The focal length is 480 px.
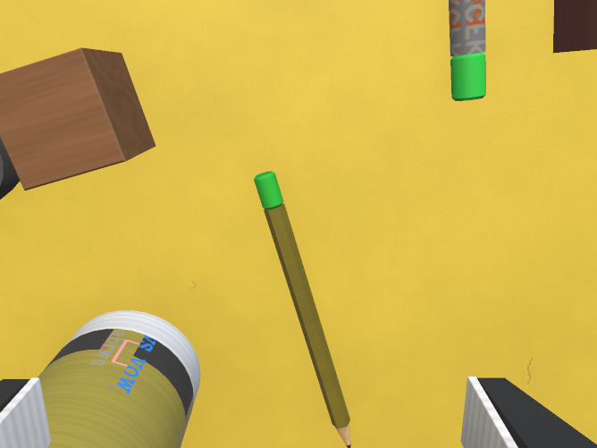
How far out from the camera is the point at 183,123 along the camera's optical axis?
0.570 feet

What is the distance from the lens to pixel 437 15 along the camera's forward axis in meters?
0.16

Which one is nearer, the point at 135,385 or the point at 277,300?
the point at 135,385

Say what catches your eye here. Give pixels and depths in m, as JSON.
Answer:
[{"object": "pencil", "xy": [303, 300], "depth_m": 0.187}, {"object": "cube", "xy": [67, 115], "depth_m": 0.140}]

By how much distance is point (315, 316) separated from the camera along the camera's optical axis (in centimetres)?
19.0

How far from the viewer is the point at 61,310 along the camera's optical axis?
19.6cm

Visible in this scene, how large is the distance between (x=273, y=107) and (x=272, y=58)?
17mm

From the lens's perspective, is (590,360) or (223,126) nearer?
(223,126)

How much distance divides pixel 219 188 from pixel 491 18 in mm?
113

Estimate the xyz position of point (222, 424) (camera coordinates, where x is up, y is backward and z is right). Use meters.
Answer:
(-0.090, -0.213, -0.034)

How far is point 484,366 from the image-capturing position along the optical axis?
0.672 ft

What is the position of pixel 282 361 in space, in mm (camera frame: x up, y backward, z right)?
(-59, -204, -7)

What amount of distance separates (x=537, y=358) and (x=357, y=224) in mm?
98

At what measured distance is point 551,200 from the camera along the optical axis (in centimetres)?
18.3

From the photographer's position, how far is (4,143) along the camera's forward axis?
0.466 ft

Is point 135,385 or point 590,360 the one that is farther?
point 590,360

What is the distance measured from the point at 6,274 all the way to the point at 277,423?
0.13m

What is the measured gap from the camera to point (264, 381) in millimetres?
207
